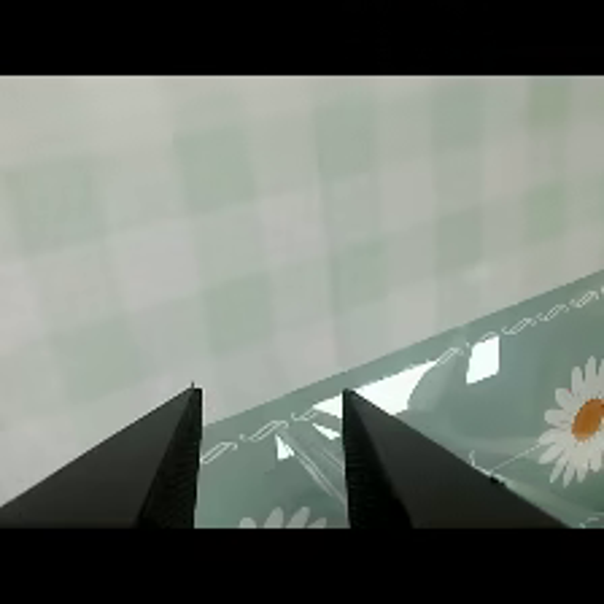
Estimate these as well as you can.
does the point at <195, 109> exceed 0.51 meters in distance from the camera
no
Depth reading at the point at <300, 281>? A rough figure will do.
0.37 meters
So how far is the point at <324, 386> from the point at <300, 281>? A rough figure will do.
0.07 meters
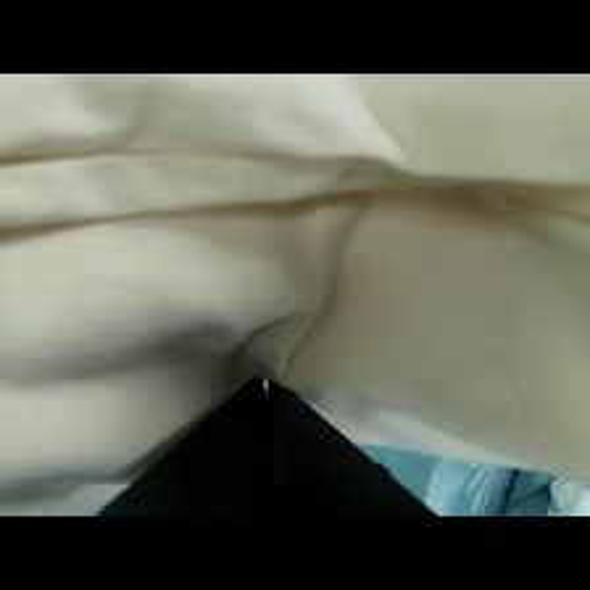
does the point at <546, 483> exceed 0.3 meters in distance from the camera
yes
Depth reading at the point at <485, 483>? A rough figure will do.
0.41 meters
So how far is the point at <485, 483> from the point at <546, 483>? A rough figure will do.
0.06 meters
